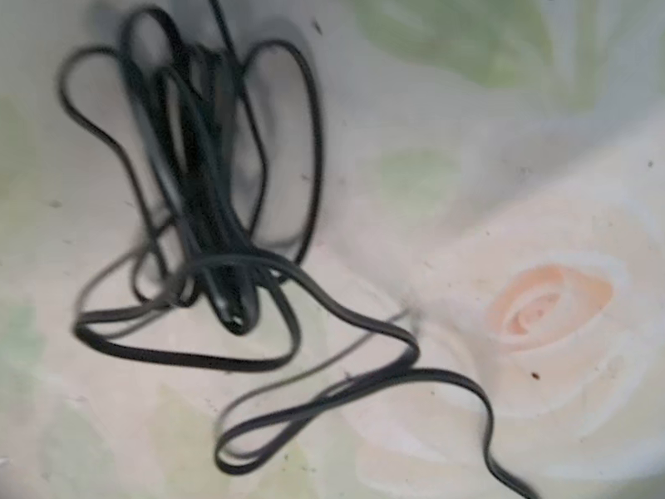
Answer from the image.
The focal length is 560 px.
[request] How far away does pixel (x=346, y=181) sit from the point where this was shot (inches)? No need to be exact. Answer in JSON.
[reply] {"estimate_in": 5}
[request] Tell me the distance from the camera to pixel (x=586, y=104). Answer in inches. No need to be exact. Answer in JSON.
[reply] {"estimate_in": 5}
[request] How much farther from the viewer is pixel (x=397, y=374) than pixel (x=420, y=145) (inches)? No need to be exact. Answer in JSON.
[reply] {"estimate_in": 1}
[request] Pixel (x=411, y=320) — depth (inches)? No need to be exact. Answer in JSON.
[reply] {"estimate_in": 6}
